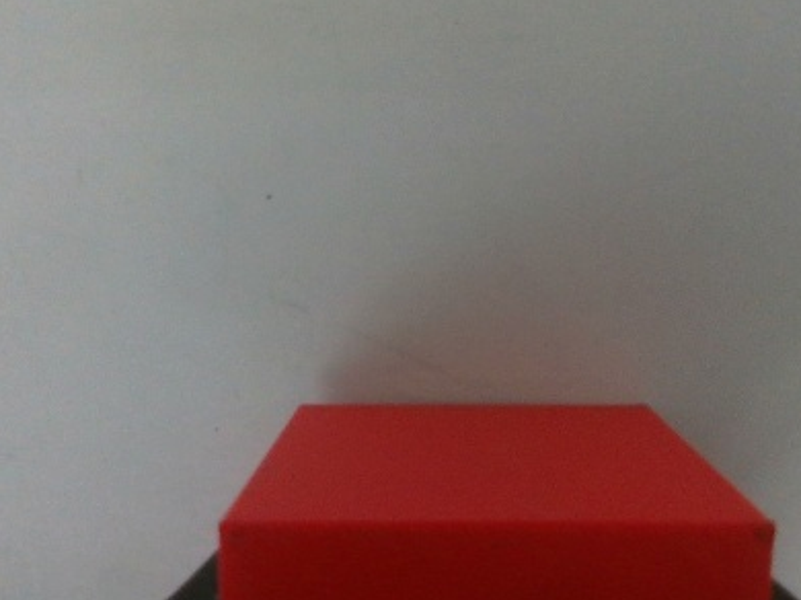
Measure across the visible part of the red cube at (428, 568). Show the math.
Actual size ≈ 4.9 cm
Edge pixels: (220, 568), (769, 568)
Size in pixels = 769 - 220 = 549 px
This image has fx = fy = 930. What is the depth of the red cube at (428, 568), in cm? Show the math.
Distance = focal length * actual size / size in pixels = 930 * 4.9 / 549 = 8.3 cm
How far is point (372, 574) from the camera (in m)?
0.08
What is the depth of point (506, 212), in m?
0.13
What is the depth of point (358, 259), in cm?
13.0
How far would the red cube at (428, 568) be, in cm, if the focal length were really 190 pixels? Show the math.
Distance = focal length * actual size / size in pixels = 190 * 4.9 / 549 = 1.7 cm
